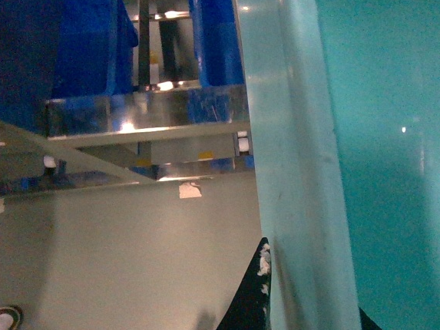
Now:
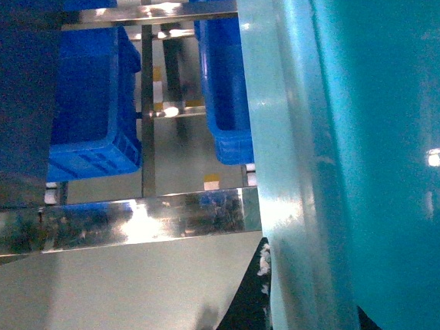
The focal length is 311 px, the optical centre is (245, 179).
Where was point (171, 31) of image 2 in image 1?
[167, 13]
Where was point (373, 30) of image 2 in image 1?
out of view
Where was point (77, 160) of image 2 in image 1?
hidden
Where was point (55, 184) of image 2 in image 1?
hidden
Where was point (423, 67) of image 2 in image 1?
out of view
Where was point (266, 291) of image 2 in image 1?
on the gripper
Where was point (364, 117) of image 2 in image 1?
out of view
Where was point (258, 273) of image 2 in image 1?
on the gripper
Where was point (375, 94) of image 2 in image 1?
out of view
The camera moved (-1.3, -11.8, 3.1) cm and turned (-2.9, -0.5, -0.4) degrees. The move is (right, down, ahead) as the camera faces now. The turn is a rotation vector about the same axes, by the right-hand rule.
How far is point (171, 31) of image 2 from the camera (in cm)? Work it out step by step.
In image 1: (167, 13)
Lens distortion: small
Without the rotation = (167, 13) rotated by (2.9, 0.5, 0.4) degrees = (169, -8)
Parallax in y = -8 − 31 = -39 px
Pixels from centre = -8 − 179 = -187 px
Depth = (focal length × move down − pixels from centre × move ahead) ÷ parallax = (311 × (-11.8) − (-187) × 3.1) ÷ (-39) = (-3669.8 − (-579.7)) ÷ (-39) = -3090.1 ÷ (-39) = 79.2 cm
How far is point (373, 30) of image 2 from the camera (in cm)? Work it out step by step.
In image 1: out of view, so can't triangulate
Estimated depth ≈ 16.3 cm
